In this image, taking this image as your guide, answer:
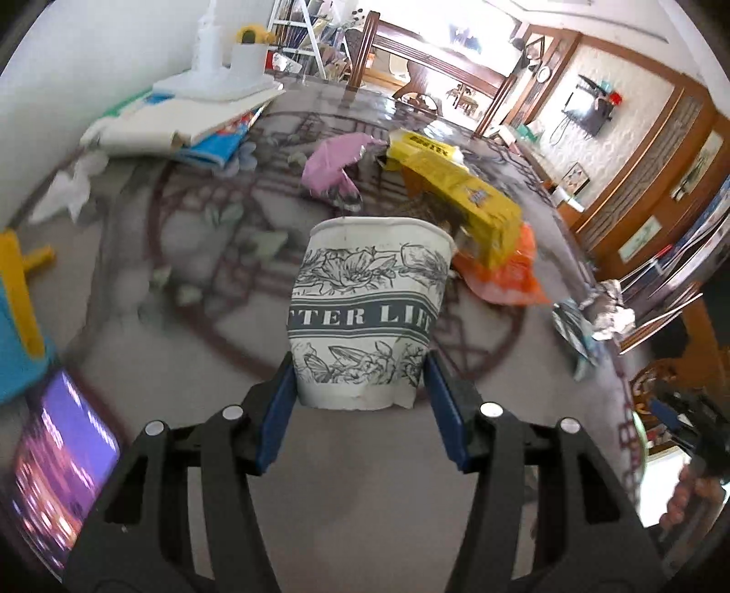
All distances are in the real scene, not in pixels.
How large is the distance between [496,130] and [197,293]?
14.265 ft

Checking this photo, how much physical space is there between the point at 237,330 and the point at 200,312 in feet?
0.098

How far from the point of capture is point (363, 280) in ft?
0.345

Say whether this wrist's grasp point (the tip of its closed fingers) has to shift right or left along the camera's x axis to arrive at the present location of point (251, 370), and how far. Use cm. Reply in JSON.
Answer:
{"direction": "left", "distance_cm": 6.8}

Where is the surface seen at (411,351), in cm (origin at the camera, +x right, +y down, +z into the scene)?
(1.8, 2.4, 10.2)

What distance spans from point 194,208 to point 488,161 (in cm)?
54.6

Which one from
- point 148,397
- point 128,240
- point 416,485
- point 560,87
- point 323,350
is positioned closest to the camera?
point 323,350

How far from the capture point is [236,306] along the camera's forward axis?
176 millimetres

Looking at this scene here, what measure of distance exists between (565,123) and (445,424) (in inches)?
154.17

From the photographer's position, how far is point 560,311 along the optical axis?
25.4 cm

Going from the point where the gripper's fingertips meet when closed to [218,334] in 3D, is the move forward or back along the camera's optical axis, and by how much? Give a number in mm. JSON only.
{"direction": "forward", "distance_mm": 31}

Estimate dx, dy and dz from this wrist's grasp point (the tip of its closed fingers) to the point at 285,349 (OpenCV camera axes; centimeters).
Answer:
(-4.9, 0.5, 4.1)

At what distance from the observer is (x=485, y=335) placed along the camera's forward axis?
0.755ft

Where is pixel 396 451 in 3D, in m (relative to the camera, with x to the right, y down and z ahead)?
(0.021, 0.103, 0.153)

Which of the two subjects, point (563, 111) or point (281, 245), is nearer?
point (281, 245)

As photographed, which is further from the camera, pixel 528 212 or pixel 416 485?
pixel 528 212

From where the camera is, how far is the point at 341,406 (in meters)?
0.097

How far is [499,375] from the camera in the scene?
0.210 meters

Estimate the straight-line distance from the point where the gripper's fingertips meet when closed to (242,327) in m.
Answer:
0.088

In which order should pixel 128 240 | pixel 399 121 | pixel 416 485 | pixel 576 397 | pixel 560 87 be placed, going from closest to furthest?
pixel 416 485, pixel 128 240, pixel 576 397, pixel 399 121, pixel 560 87

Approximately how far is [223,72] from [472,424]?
53.1cm

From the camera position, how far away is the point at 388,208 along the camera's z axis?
28.7 cm

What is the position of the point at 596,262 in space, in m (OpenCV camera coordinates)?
(2.058, -0.216, 1.842)

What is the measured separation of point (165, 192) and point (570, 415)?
46.0cm

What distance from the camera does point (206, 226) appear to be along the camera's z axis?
0.204 m

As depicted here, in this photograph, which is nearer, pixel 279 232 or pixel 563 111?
pixel 279 232

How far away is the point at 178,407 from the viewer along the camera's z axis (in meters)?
0.127
